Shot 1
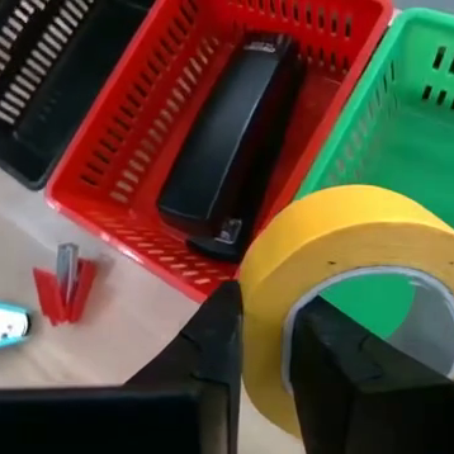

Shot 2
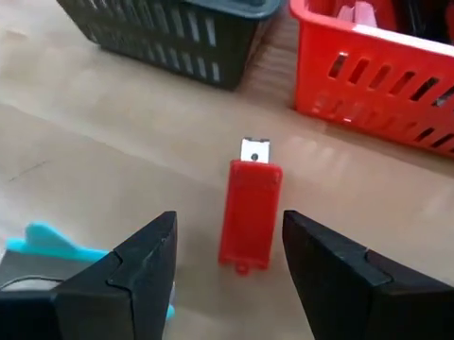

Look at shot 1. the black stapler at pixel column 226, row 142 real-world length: 116 millimeters
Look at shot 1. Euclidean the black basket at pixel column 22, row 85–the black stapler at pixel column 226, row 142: 180 millimeters
